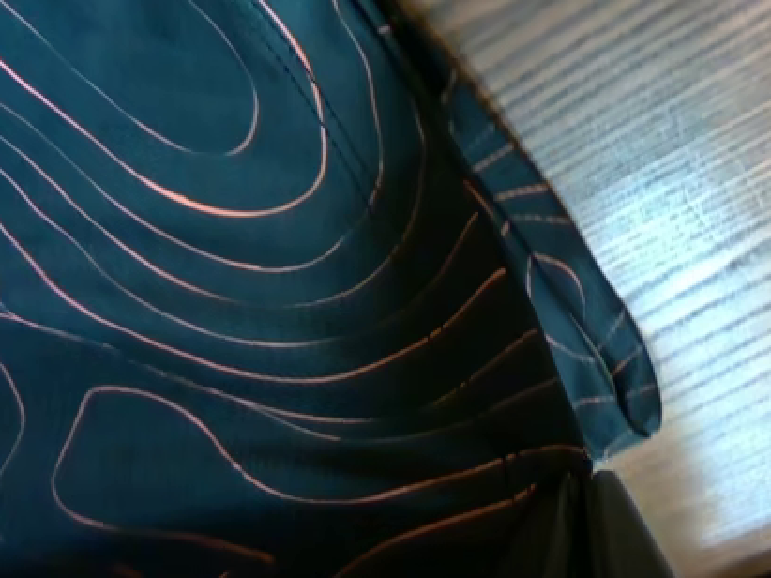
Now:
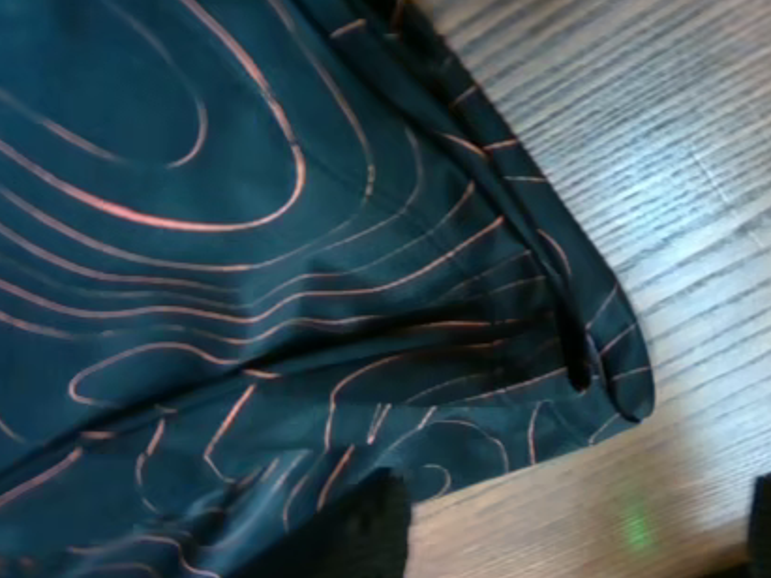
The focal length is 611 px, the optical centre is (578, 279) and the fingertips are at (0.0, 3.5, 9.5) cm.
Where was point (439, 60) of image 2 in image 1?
[485, 127]
